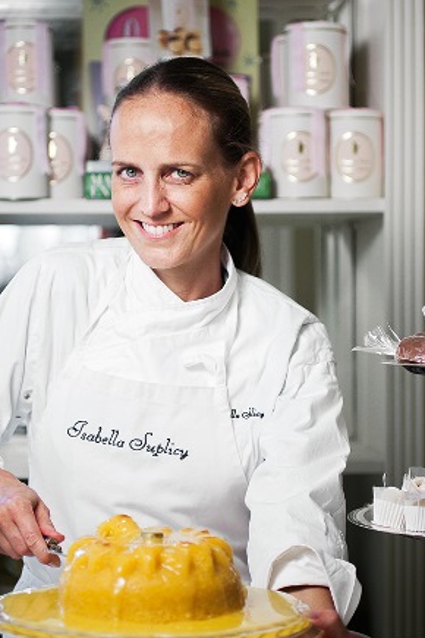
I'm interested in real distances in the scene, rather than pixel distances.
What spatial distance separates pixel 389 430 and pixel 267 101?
28.5 inches

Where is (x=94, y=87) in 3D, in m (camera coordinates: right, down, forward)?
(-0.23, -0.46, 2.54)

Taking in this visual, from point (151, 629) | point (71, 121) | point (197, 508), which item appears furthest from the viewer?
point (71, 121)

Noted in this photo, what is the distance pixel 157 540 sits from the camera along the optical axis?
1096mm

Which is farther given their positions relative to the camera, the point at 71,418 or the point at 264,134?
the point at 264,134

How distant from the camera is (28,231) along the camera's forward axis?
2701 mm

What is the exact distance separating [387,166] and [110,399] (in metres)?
0.96

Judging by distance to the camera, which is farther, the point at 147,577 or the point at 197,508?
the point at 197,508

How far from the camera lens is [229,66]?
2.56m

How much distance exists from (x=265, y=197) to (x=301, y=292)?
0.41m

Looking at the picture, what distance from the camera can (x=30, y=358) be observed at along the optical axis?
1704mm

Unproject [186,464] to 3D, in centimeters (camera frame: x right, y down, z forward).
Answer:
(-3, 18, 162)

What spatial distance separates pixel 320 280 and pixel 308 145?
1.43 ft

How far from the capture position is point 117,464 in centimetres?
163

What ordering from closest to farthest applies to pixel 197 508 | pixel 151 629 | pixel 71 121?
pixel 151 629 → pixel 197 508 → pixel 71 121

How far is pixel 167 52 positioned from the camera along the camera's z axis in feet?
8.09

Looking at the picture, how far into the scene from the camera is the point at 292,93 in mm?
2468

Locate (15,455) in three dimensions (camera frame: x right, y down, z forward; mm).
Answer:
(-366, 253, 2408)

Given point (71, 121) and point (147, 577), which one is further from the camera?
point (71, 121)

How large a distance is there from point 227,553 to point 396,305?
1367mm

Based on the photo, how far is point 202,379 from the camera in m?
1.64

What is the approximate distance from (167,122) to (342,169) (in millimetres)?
891

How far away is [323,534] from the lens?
1387mm
